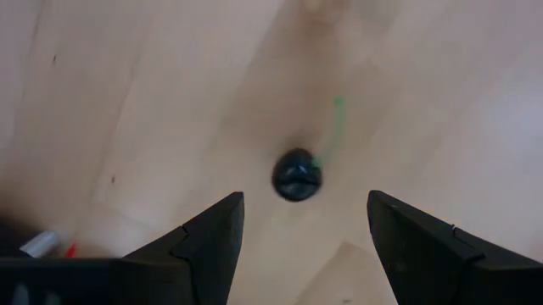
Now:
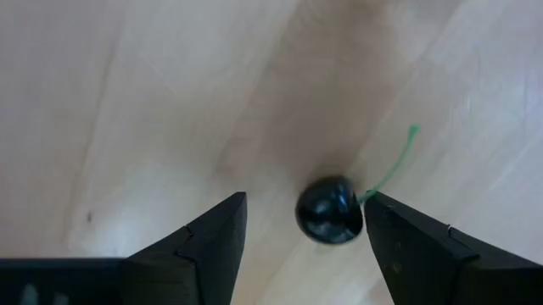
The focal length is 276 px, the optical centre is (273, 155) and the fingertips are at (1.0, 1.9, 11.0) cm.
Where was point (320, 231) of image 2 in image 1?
[290, 191]
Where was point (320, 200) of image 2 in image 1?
[289, 168]
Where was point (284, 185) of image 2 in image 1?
[262, 155]
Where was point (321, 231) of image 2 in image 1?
[291, 190]
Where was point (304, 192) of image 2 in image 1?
[276, 160]
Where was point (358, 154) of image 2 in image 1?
[318, 133]
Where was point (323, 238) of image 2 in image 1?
[290, 196]
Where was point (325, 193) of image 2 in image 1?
[292, 164]
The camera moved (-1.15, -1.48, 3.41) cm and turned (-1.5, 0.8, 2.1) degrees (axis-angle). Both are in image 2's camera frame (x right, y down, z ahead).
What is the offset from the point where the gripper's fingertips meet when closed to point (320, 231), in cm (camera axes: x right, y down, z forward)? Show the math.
Same point in image 1: (290, 191)
Lens distortion: small
Corrected for the turn = (290, 191) rotated by (1.5, -0.8, -2.1) degrees = (287, 183)
Disparity in y = 183 - 231 = -48 px
Pixels from centre = 183 - 155 = 28 px
Depth = (focal length * move down - pixels from centre * move ahead) / disparity = (276 * (-1.48) - 28 * 3.41) / (-48) = (-408.48 - 95.48) / (-48) = -503.96 / (-48) = 10.5 cm
Right of the camera = (x - centre x) * depth / focal length = (320 - 273) * 10.5 / 276 = 1.8 cm
Down from the camera = (y - centre y) * depth / focal length = (231 - 155) * 10.5 / 276 = 2.9 cm
Offset = (right, down, depth) - fingertips = (1.8, 2.9, 10.5) - (1.0, 1.9, 11.0) = (0.8, 1.0, -0.5) cm
Is that point where the fingertips would close? yes
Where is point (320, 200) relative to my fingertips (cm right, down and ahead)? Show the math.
Same point in image 1: (289, 168)
Lens distortion: small
Corrected for the turn = (289, 168) rotated by (1.5, -0.8, -2.1) degrees = (285, 160)
Disparity in y = 160 - 200 = -40 px
Pixels from centre = 160 - 155 = 5 px
Depth = (focal length * move down - pixels from centre * move ahead) / disparity = (276 * (-1.48) - 5 * 3.41) / (-40) = (-408.48 - 17.05) / (-40) = -425.53 / (-40) = 10.6 cm
Right of the camera = (x - centre x) * depth / focal length = (320 - 273) * 10.6 / 276 = 1.8 cm
Down from the camera = (y - centre y) * depth / focal length = (200 - 155) * 10.6 / 276 = 1.7 cm
Offset = (right, down, depth) - fingertips = (1.8, 1.7, 10.6) - (1.0, 1.9, 11.0) = (0.8, -0.2, -0.4) cm
Is that point where the fingertips would close? yes
